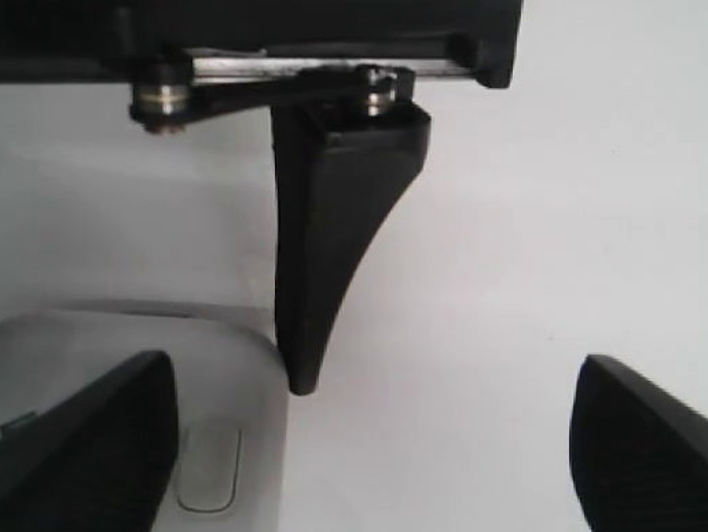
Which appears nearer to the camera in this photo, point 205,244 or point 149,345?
point 149,345

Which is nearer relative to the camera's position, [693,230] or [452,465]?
[452,465]

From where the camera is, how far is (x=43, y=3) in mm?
102

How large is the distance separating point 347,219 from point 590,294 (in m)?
0.104

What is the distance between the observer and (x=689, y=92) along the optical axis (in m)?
0.242

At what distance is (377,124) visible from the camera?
122 mm

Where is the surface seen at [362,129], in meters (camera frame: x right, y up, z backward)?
(0.001, 0.024, -0.120)

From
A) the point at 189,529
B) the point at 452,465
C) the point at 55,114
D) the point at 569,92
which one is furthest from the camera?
the point at 569,92

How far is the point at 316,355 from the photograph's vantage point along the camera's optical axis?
0.505ft

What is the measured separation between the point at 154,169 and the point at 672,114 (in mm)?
176

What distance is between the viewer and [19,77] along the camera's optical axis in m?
0.109

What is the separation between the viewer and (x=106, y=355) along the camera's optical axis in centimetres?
15.2

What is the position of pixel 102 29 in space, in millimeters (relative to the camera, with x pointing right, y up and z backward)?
(-38, 36, -104)

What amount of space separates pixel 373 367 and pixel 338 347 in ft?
0.036

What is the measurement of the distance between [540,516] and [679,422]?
0.307 ft

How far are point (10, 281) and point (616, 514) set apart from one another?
0.155 metres

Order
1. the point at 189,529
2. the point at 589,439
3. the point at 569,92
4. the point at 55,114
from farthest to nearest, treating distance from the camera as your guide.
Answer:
the point at 569,92, the point at 55,114, the point at 189,529, the point at 589,439

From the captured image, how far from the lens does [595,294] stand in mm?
203

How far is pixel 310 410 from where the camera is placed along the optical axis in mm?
178

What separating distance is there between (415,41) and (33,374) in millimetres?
106

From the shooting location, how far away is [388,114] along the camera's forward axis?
0.125 meters

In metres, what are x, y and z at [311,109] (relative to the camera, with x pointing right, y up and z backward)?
(-0.008, 0.029, -0.125)

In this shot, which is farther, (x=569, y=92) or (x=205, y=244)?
(x=569, y=92)
